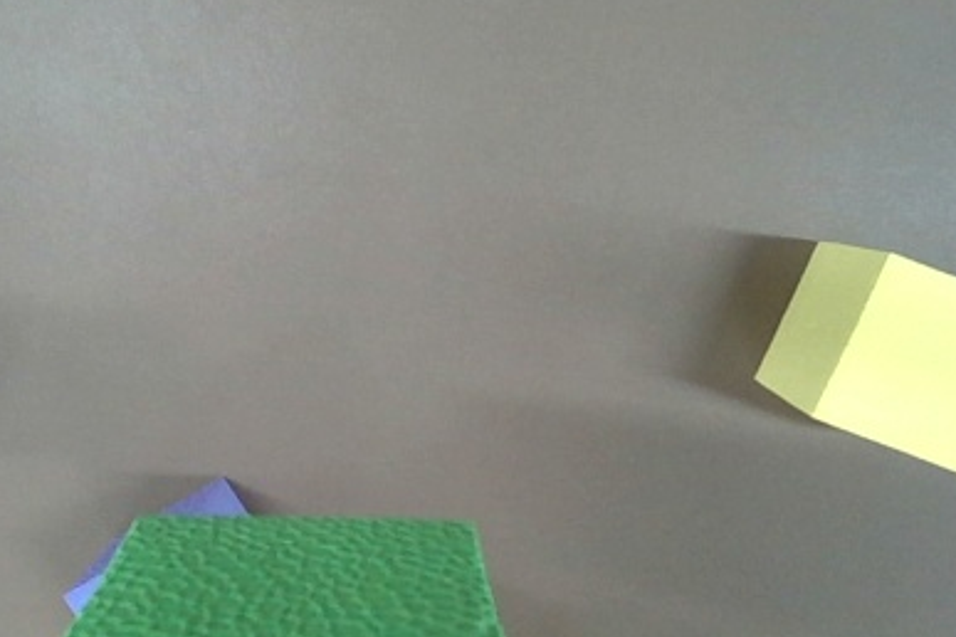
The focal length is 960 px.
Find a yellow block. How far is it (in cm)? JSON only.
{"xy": [902, 354], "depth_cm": 31.9}
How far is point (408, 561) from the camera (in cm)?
15.0
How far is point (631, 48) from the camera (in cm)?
36.7
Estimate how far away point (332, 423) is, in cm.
40.7
